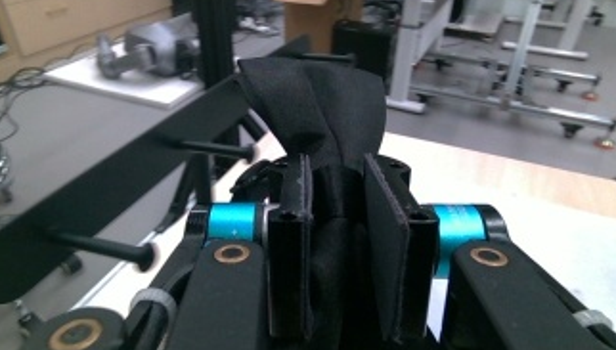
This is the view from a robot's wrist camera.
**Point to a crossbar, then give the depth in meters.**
(110, 199), 0.15 metres

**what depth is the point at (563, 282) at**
approx. 0.36 metres

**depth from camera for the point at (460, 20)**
approx. 3.08 metres

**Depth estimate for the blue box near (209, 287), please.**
I don't see any blue box in this image.

